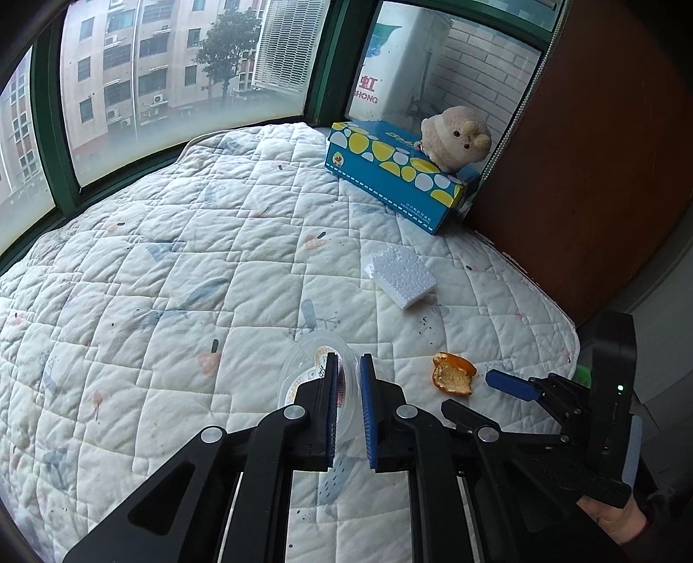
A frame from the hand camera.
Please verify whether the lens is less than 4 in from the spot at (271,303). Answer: nope
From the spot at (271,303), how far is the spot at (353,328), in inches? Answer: about 3.2 in
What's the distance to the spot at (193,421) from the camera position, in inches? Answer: about 6.7 in
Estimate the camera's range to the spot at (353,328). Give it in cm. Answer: about 25.4 cm
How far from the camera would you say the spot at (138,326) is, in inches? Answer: about 7.8 in
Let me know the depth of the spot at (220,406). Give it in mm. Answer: about 183 mm
